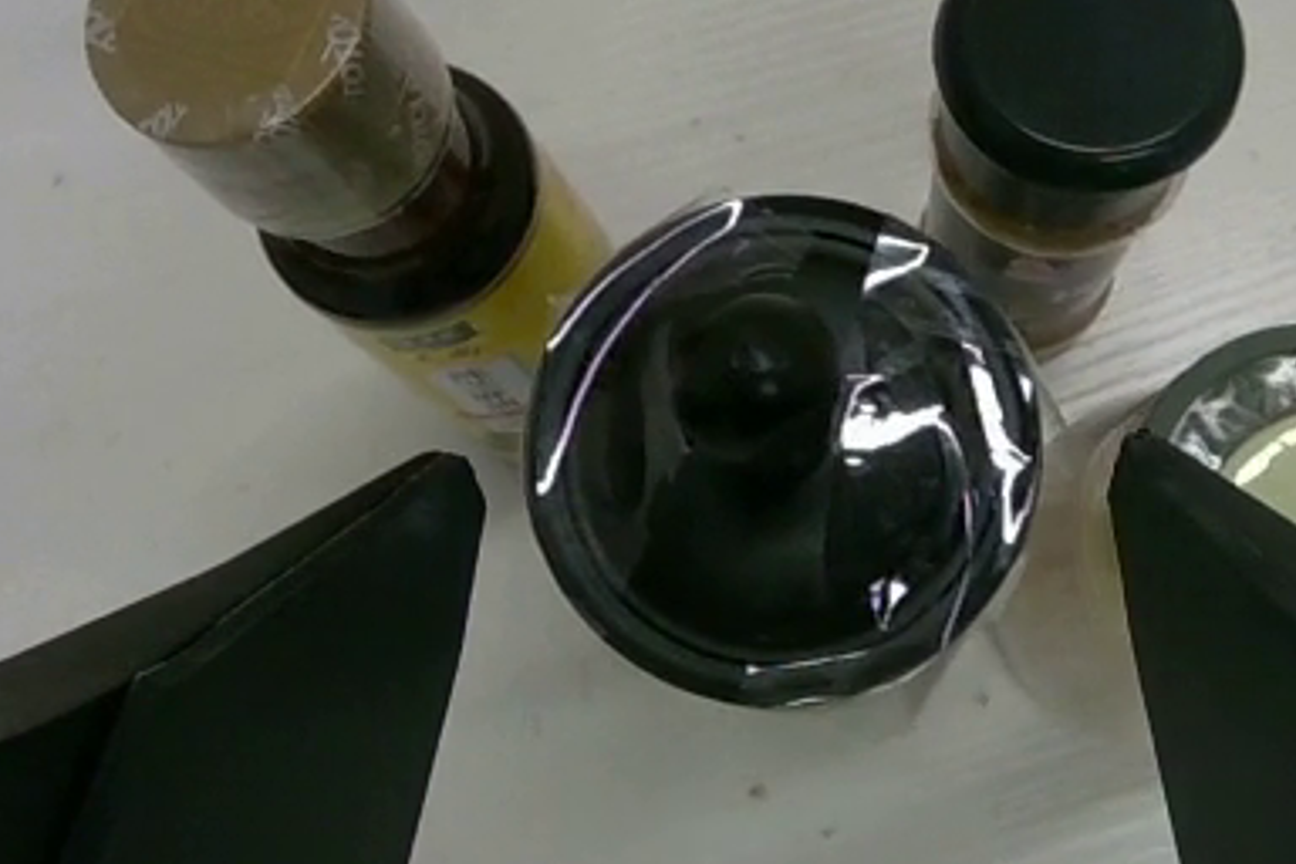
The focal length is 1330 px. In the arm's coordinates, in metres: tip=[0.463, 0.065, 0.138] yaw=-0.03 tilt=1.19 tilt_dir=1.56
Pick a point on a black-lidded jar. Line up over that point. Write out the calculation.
Black-lidded jar: at (1088, 32)
Going straight down, the gripper lands at: (791, 477)
Error right in the image ~ 0.038 m
Error up in the image ~ 0.059 m
Image right, in the arm's axes = (cos(yaw), sin(yaw)) = (cos(-0.03), sin(-0.03)) = (1.000, -0.030)
Image up, in the arm's axes = (-sin(yaw), cos(yaw)) = (0.030, 1.000)
Move = error right * image right + error up * image up = 0.038 * (1.000, -0.030) + 0.059 * (0.030, 1.000) = (0.040, 0.058) m
Goal = tip + move = (0.463, 0.065) + (0.040, 0.058) = (0.503, 0.123) m
Distance to move = sqrt(0.040**2 + 0.058**2) = 0.070 m
Lined up already (within 0.02 m)? 0.070 >= 0.02, so no
